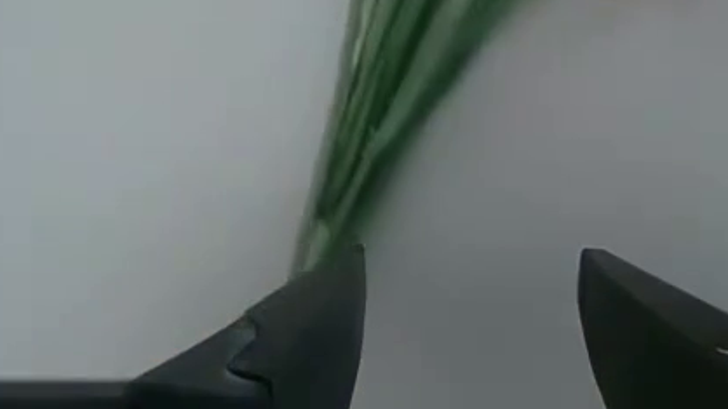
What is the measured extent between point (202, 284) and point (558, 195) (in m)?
0.09

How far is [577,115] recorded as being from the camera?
0.13m

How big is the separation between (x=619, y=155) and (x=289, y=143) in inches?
3.09

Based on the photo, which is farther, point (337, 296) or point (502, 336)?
point (502, 336)

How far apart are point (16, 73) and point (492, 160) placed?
0.402 ft

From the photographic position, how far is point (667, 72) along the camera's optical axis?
0.400 feet

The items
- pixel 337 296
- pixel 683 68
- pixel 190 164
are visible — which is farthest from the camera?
pixel 190 164

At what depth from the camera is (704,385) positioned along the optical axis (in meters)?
0.06

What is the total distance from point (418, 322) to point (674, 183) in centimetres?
6.8

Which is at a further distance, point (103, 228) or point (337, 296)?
point (103, 228)

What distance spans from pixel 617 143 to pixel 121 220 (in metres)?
0.12

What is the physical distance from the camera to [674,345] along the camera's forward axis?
70 millimetres

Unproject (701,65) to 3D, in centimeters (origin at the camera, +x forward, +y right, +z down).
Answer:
(12.0, 7.8, -3.2)

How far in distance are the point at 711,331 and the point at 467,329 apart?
2.76 inches

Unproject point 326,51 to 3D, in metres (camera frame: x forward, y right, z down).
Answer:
(0.136, -0.009, -0.037)

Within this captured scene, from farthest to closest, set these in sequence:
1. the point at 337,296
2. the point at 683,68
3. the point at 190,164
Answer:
1. the point at 190,164
2. the point at 683,68
3. the point at 337,296

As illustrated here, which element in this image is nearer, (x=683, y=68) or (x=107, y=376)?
(x=683, y=68)

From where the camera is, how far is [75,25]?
0.15m

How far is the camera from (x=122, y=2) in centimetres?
14.5

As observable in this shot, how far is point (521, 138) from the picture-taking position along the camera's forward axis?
129 millimetres

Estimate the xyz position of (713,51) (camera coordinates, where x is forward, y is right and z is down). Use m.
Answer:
(0.120, 0.081, -0.035)

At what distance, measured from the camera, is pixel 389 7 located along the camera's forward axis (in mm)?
129

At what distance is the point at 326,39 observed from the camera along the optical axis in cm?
13.6
